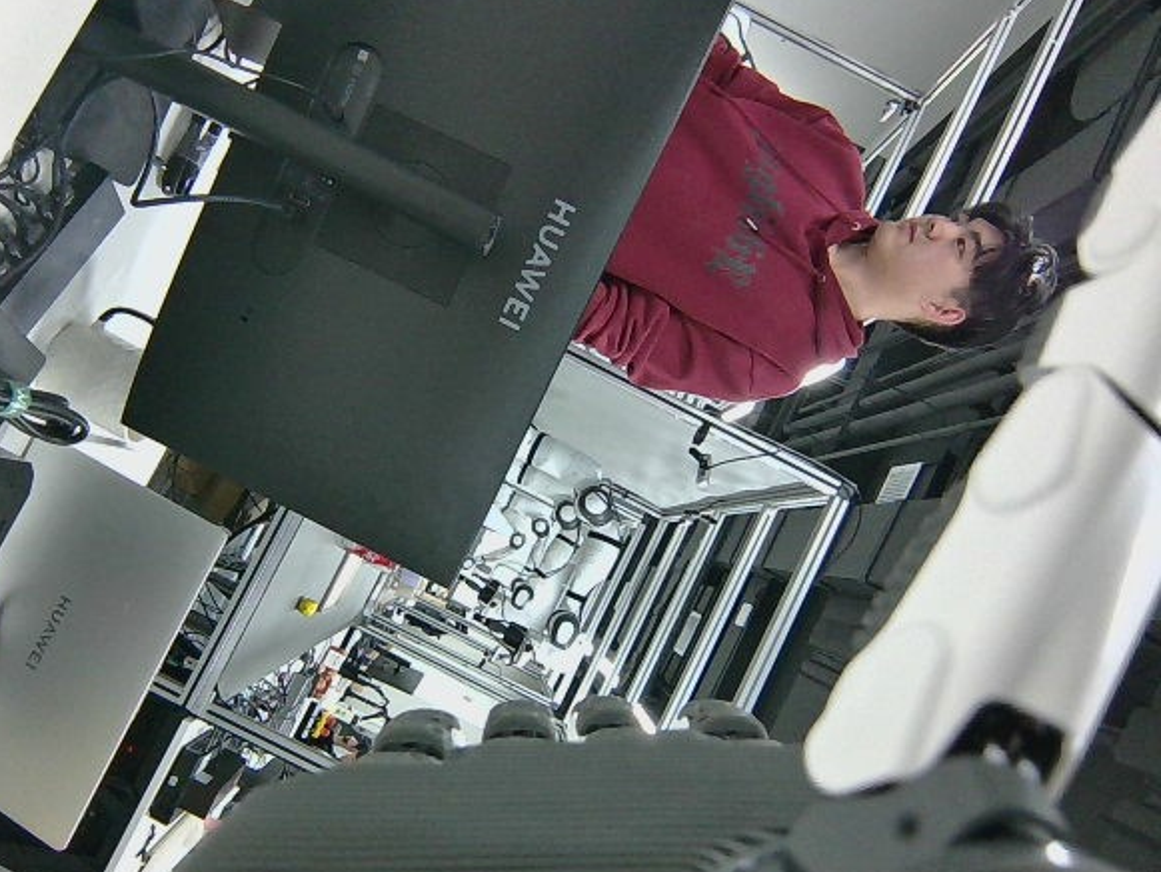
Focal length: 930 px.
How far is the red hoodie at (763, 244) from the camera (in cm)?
146.4
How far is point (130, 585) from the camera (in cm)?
83.1
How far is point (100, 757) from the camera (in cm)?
80.8
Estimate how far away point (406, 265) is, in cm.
73.7
